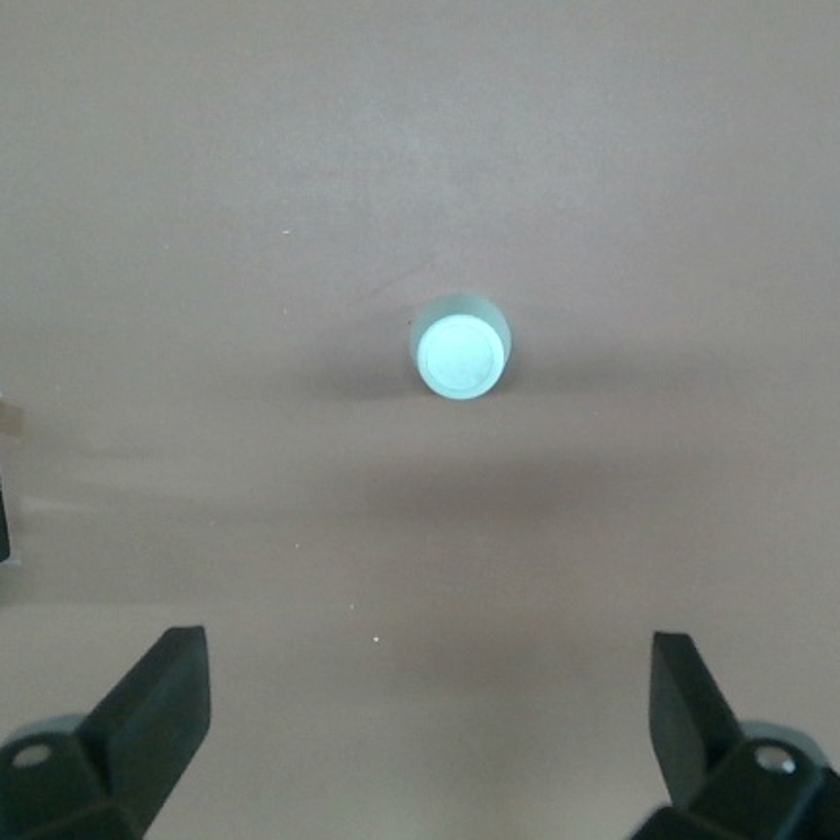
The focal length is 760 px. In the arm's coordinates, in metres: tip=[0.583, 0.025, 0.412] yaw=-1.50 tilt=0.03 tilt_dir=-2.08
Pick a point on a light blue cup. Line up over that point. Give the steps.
Light blue cup: at (457, 339)
Going straight down, the gripper lands at: (452, 400)
Error right in the picture ≈ 0.005 m
Error up in the picture ≈ 0.041 m
Picture right, in the arm's axes = (cos(yaw), sin(yaw)) = (cos(-1.50), sin(-1.50)) = (0.071, -0.997)
Picture up, in the arm's axes = (-sin(yaw), cos(yaw)) = (0.997, 0.071)
Move = error right × picture right + error up × picture up = 0.005 × (0.071, -0.997) + 0.041 × (0.997, 0.071) = (0.041, -0.002) m
Target = tip + move = (0.583, 0.025) + (0.041, -0.002) = (0.624, 0.023) m
Length of the move = √(0.041² + (-0.002)²) = 0.041 m
Lined up before the move (within 0.02 m)? 0.041 ≥ 0.02, so no
